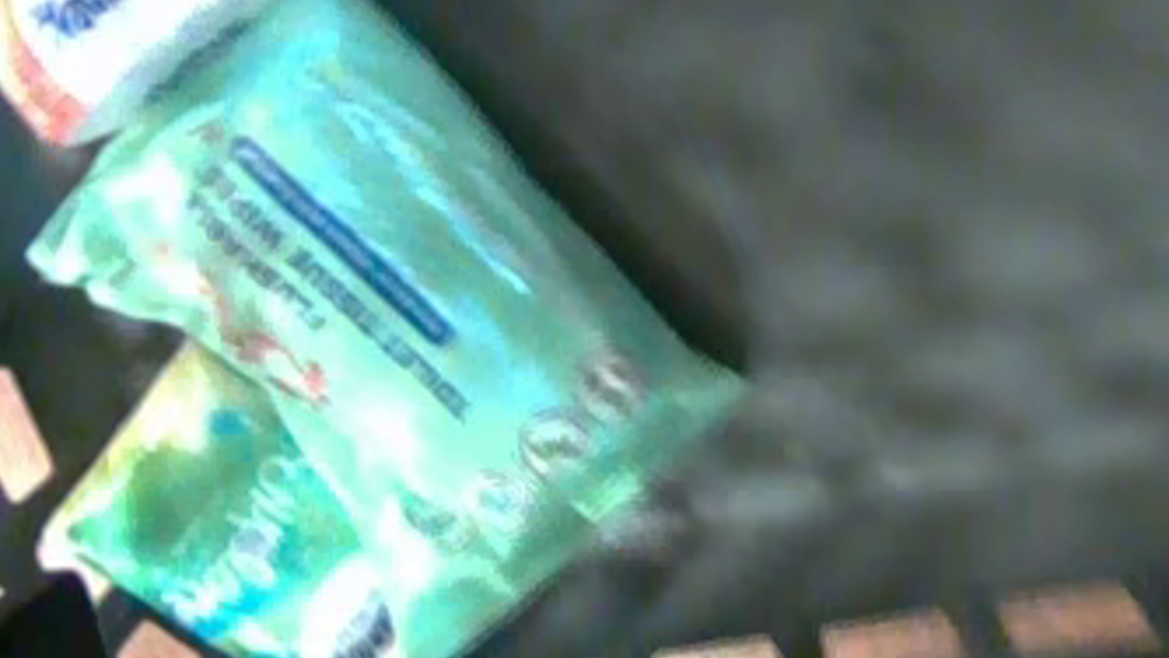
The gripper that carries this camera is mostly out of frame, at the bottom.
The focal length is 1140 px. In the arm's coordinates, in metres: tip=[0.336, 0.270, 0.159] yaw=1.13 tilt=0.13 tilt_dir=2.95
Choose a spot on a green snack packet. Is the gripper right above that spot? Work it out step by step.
Green snack packet: at (309, 218)
Going straight down, the gripper lands at: (695, 181)
Error right in the image ≈ -0.067 m
Error up in the image ≈ -0.001 m
Image right, in the arm's axes = (cos(yaw), sin(yaw)) = (cos(1.13), sin(1.13)) = (0.427, 0.904)
Image up, in the arm's axes = (-sin(yaw), cos(yaw)) = (-0.904, 0.427)
Move = error right * image right + error up * image up = -0.067 * (0.427, 0.904) + (-0.001) * (-0.904, 0.427) = (-0.028, -0.061) m
Goal = tip + move = (0.336, 0.270) + (-0.028, -0.061) = (0.308, 0.209) m
Distance to move = sqrt((-0.028)^2 + (-0.061)^2) = 0.067 m
Lined up (within 0.02 m)? 0.067 >= 0.02, so no
